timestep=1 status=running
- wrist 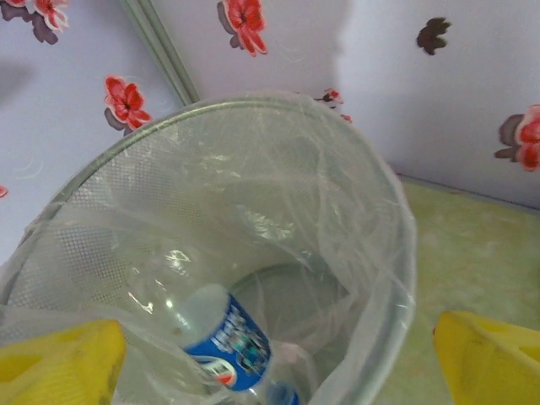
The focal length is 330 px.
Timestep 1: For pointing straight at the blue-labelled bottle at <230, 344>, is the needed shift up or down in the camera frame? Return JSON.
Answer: {"result": "down"}
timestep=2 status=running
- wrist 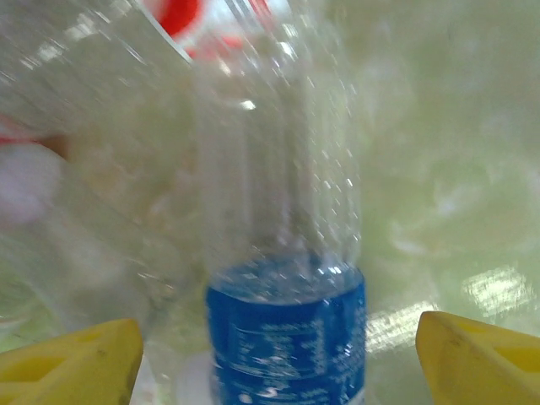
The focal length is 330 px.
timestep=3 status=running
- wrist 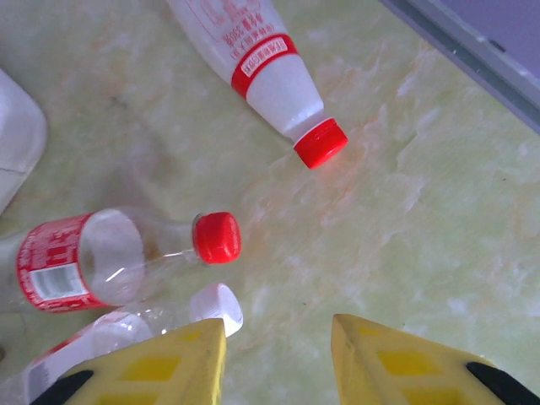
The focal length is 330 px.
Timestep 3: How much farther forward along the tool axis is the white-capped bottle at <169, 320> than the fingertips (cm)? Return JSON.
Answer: {"result_cm": 10.5}
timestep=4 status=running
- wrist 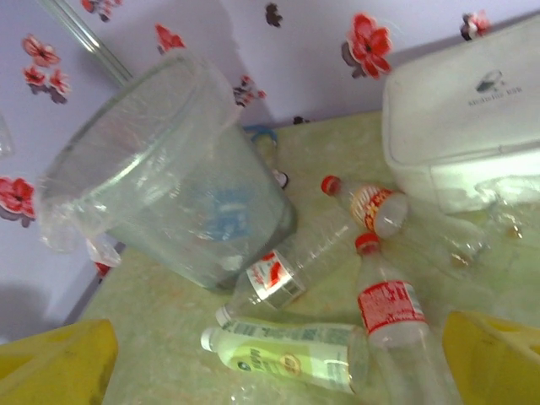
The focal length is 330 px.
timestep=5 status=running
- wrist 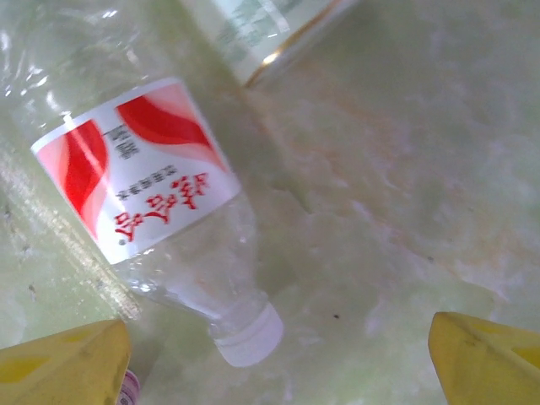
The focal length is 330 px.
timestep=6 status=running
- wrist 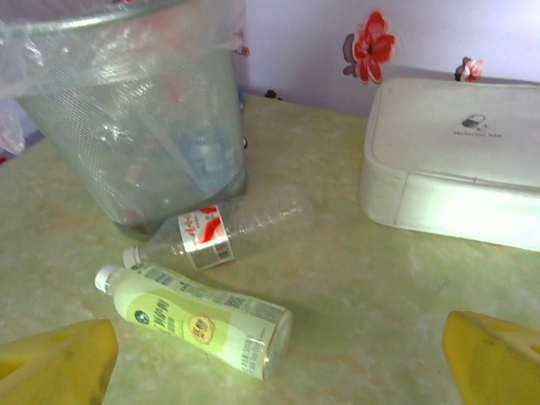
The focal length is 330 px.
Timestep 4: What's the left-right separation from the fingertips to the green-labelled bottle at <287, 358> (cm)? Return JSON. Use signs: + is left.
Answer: {"left_cm": -1.4}
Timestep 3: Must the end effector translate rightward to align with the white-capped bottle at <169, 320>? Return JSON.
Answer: {"result": false}
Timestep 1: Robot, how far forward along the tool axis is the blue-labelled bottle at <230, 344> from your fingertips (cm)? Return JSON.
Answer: {"result_cm": 12.7}
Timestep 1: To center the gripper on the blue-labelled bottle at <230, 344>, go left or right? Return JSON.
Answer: {"result": "left"}
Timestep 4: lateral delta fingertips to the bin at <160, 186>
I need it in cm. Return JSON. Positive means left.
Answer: {"left_cm": 11.6}
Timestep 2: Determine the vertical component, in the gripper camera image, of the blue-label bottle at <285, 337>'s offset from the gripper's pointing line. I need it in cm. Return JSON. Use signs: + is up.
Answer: {"up_cm": -1.6}
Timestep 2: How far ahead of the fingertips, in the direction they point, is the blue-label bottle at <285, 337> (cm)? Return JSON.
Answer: {"result_cm": 1.3}
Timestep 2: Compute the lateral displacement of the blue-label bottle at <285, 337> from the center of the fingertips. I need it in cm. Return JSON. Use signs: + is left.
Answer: {"left_cm": -0.3}
